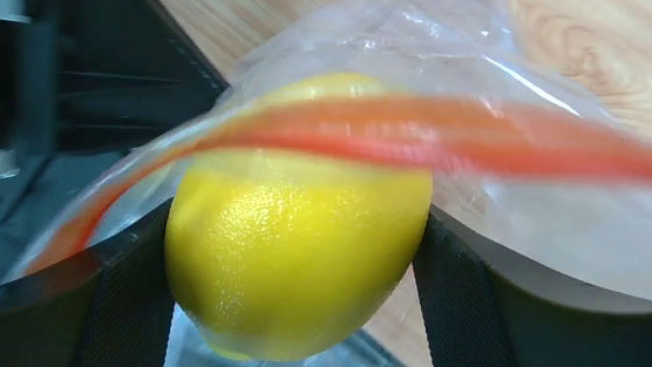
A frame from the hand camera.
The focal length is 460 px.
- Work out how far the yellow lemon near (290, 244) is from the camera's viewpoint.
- 0.103 meters
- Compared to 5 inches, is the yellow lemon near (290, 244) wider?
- no
